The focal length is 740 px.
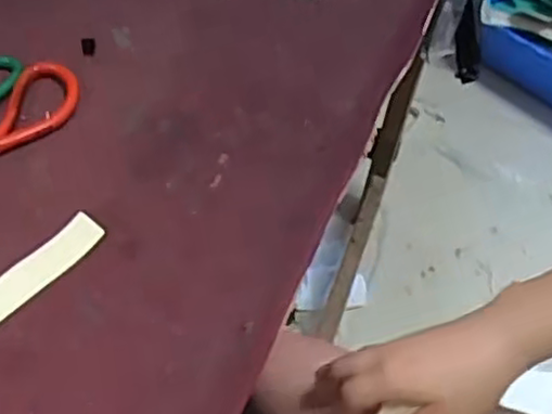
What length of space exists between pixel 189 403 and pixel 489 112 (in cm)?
140.7

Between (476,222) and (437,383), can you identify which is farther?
(476,222)

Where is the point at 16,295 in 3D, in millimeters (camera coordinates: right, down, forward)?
(-154, 53, 424)

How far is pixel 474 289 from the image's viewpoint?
138.0 cm

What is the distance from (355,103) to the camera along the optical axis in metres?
0.61

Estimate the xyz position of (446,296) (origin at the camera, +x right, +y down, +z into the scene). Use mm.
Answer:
(293, 156, 1360)

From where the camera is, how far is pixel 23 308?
0.42 meters

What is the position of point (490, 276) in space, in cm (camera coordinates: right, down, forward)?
(37.8, 12.4, 139.5)

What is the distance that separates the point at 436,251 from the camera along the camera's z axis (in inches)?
54.63

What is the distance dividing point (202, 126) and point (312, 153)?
84 mm

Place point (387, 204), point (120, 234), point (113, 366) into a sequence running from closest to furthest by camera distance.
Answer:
1. point (113, 366)
2. point (120, 234)
3. point (387, 204)

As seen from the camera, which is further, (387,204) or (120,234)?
(387,204)

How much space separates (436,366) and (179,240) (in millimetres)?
181

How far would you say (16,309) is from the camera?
1.378 ft

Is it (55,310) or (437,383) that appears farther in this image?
(437,383)

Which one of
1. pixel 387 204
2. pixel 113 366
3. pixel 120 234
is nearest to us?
pixel 113 366

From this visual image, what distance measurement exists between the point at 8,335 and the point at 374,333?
37.57 inches

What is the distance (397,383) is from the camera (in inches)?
19.67

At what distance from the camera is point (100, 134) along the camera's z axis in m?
0.53

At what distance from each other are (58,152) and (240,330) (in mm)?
188

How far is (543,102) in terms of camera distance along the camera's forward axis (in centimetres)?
158.8

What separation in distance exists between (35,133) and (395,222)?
3.005 ft

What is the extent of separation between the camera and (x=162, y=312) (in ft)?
1.41
